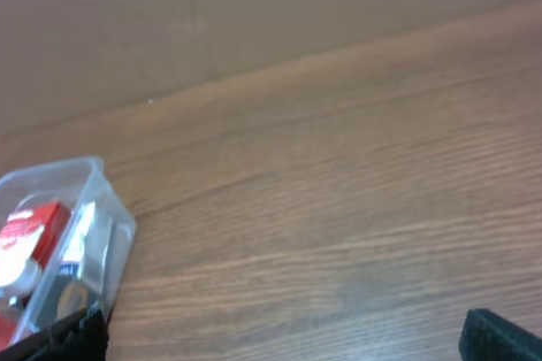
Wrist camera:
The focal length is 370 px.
Fingertips to the container seen at (68, 182), what's the distance?
Options: 15.3 inches | 7.8 inches
15.3 inches
